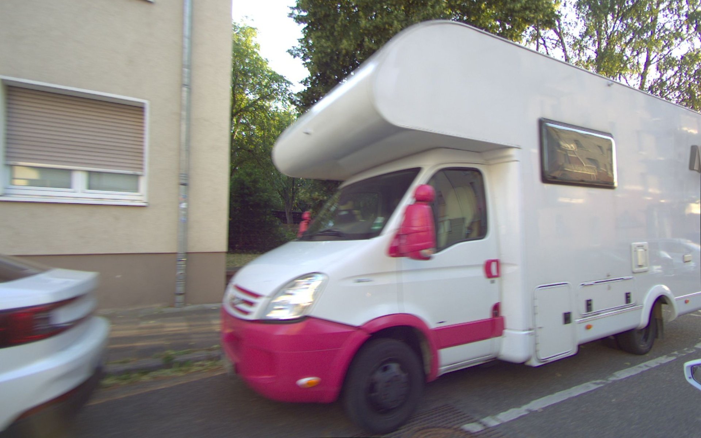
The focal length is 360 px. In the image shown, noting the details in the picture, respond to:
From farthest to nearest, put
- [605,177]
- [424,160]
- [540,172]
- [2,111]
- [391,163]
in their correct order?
[2,111] > [605,177] > [540,172] > [391,163] > [424,160]

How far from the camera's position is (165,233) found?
578 centimetres

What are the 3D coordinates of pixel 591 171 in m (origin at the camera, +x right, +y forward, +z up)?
(2.68, 4.03, 0.54)

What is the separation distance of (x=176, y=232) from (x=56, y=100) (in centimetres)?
249

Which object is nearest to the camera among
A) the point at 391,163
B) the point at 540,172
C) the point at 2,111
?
the point at 391,163

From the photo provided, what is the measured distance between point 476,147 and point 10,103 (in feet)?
20.6

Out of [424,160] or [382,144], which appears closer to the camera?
[424,160]

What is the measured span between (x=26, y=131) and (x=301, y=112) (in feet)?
15.3

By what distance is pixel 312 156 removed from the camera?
141 inches

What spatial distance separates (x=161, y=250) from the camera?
5766 millimetres

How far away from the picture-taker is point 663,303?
455 cm

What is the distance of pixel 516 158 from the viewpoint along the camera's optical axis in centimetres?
324

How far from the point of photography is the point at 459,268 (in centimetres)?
306

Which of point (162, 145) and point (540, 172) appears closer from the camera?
point (540, 172)

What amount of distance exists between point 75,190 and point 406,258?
559cm

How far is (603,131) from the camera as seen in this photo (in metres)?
3.98

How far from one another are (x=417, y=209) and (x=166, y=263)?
470cm

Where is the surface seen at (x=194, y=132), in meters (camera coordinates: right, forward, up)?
(-2.63, 5.96, 1.43)

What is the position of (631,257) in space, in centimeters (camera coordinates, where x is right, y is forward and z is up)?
(318, 410, -40)

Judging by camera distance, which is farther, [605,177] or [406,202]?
[605,177]

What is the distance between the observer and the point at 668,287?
15.3ft

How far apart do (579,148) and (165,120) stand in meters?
5.84

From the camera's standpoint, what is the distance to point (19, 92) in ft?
16.9
